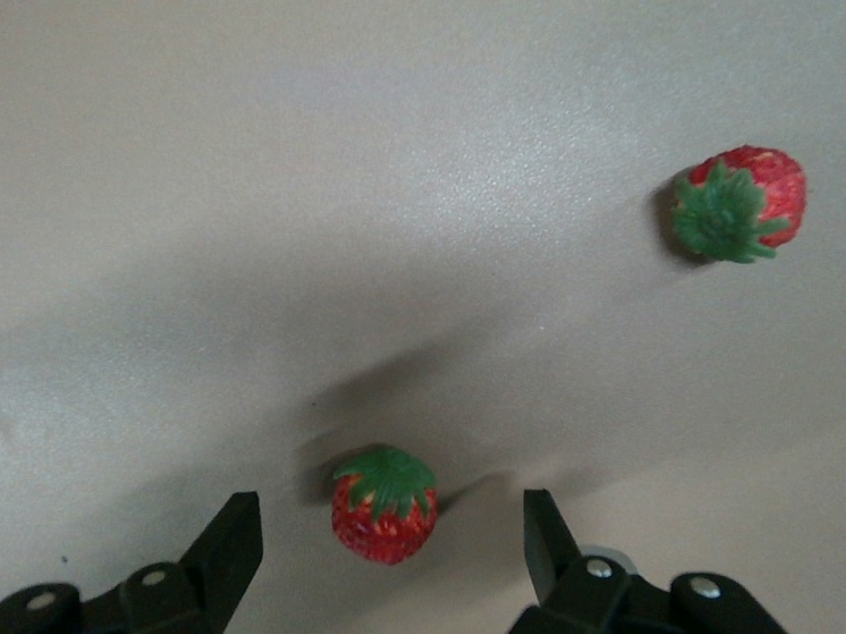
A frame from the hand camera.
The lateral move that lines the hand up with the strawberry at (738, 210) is 91 millimeters to the right.
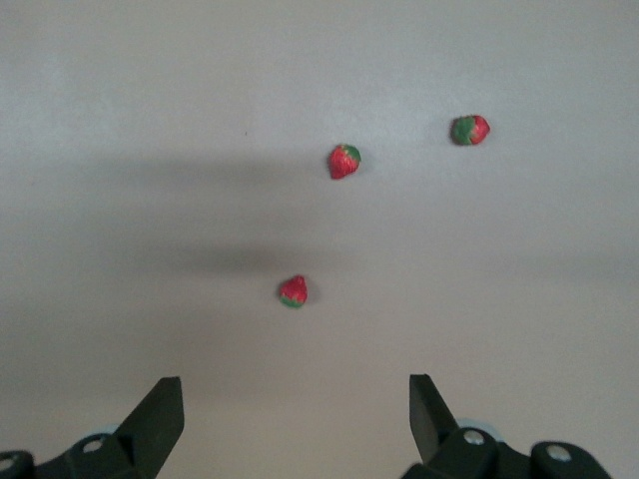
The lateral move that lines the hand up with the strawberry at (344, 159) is 36 millimeters to the right.
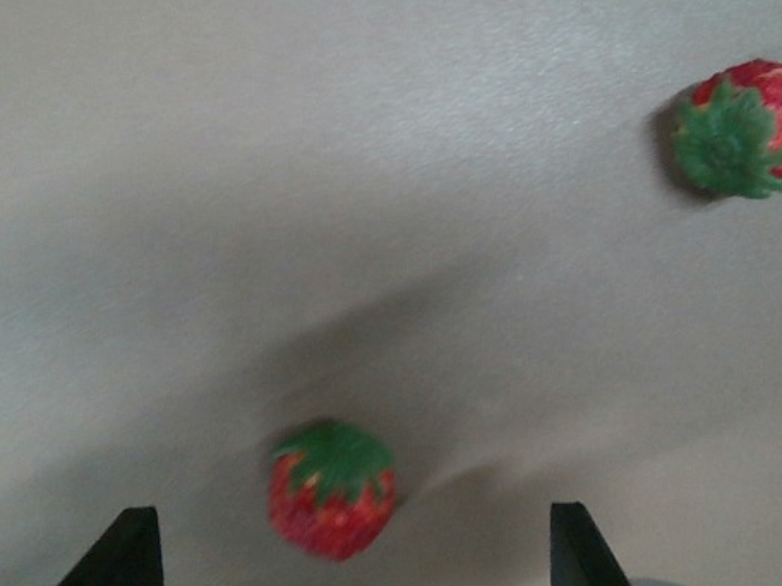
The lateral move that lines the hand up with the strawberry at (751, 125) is 87 millimeters to the right.
